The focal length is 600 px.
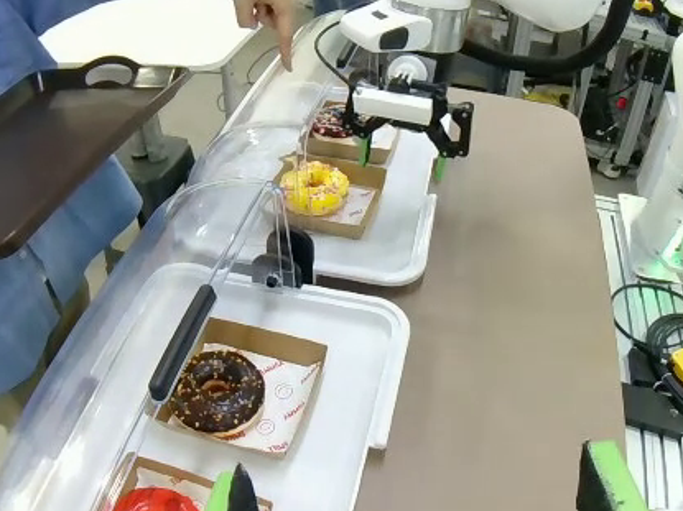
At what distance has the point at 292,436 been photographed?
0.531m

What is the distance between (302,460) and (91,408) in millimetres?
210

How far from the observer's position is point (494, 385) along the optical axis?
596mm

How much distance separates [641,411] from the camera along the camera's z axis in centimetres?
71.8

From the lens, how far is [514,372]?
60.8 centimetres

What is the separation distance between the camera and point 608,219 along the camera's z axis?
105.0 centimetres

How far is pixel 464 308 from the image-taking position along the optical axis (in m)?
0.675

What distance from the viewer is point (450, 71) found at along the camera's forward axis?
1.953ft

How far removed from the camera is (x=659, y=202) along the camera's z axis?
92.6 cm

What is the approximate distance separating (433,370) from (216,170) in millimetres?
302

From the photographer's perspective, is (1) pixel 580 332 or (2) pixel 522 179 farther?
(2) pixel 522 179

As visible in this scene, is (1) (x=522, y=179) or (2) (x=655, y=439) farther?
(1) (x=522, y=179)

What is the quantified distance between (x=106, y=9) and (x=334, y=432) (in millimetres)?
1436

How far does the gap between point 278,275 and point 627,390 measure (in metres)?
0.501

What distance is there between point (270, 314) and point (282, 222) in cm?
10.2

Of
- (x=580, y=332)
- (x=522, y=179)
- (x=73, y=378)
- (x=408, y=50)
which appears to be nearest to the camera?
(x=73, y=378)

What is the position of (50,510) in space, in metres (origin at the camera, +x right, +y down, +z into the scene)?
(-0.195, 0.165, 0.336)

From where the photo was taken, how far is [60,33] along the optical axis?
1359 mm

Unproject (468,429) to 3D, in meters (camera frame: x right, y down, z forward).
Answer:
(0.123, 0.169, 0.554)

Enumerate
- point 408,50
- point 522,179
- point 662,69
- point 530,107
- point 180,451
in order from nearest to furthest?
point 180,451, point 408,50, point 522,179, point 530,107, point 662,69

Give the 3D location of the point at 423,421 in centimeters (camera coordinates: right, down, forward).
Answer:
(8.0, 16.2, 56.2)

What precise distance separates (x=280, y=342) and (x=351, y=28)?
322 mm

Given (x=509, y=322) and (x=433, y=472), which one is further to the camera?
(x=509, y=322)
